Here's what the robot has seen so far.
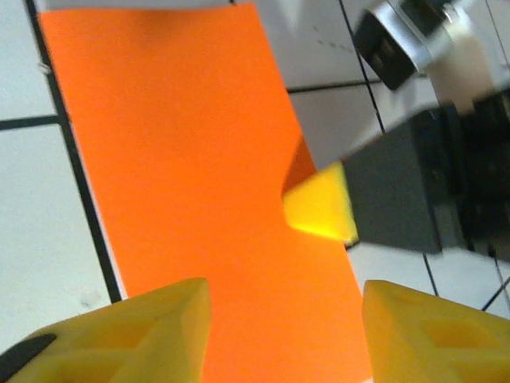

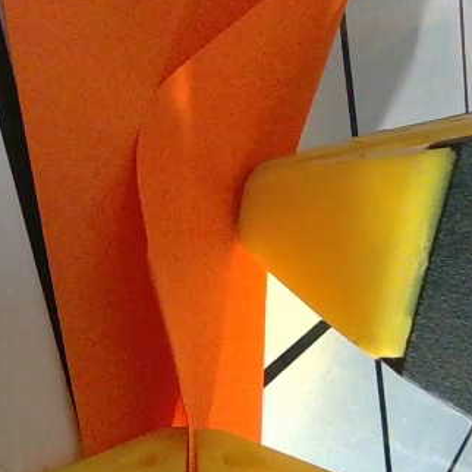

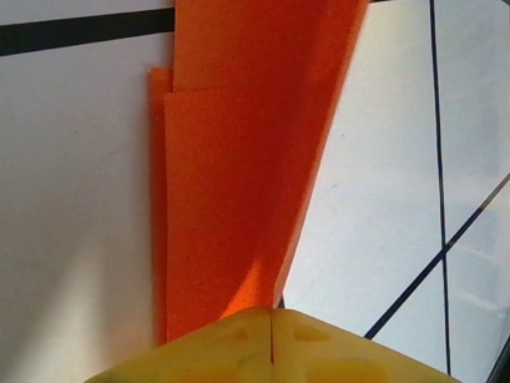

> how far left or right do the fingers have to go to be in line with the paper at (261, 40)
left: 1 mm
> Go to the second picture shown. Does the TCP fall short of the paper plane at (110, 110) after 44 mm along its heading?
no
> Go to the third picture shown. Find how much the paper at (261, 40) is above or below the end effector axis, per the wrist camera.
up: 50 mm
